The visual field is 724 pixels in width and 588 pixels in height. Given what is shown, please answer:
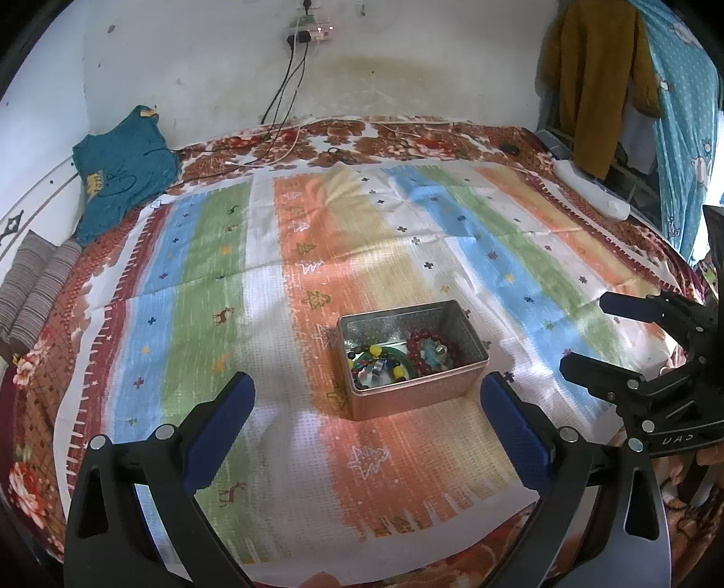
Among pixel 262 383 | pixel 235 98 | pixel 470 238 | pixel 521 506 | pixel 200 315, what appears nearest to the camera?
pixel 521 506

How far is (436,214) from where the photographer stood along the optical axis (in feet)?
1.869

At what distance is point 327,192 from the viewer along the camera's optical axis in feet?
2.051

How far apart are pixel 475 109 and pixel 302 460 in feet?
4.559

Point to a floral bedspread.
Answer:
(39, 362)

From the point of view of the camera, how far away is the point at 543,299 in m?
0.409

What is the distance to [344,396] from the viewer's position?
29.0 cm

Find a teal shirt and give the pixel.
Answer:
(121, 167)

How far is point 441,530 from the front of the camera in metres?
0.167

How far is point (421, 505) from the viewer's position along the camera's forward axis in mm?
191

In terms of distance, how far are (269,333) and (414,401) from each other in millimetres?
195

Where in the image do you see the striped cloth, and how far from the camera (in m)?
(271,317), 0.359 m

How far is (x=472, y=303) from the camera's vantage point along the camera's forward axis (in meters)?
0.389

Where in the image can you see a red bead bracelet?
[415, 343]

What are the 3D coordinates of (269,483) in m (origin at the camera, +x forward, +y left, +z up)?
(0.208, 0.088, -0.177)

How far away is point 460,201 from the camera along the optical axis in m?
0.634

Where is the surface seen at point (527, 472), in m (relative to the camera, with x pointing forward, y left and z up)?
(0.061, -0.050, -0.054)

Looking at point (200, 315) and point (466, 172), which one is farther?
point (466, 172)

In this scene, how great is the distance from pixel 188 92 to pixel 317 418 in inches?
45.49

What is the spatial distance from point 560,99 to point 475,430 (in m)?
1.449

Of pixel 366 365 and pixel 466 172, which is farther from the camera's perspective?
pixel 466 172

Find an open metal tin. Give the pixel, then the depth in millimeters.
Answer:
(471, 346), 276 millimeters
